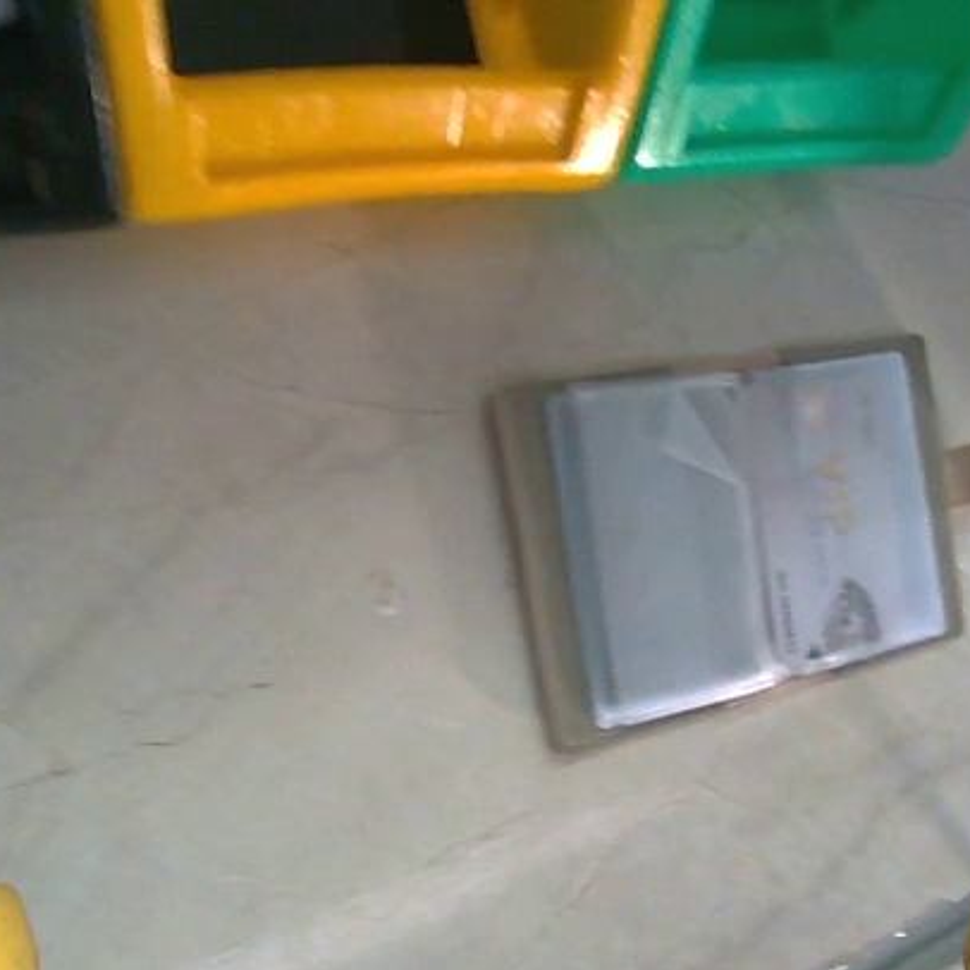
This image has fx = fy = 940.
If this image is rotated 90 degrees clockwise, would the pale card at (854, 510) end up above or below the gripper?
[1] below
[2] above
1
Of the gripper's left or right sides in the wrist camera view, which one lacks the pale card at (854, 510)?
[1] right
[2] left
2
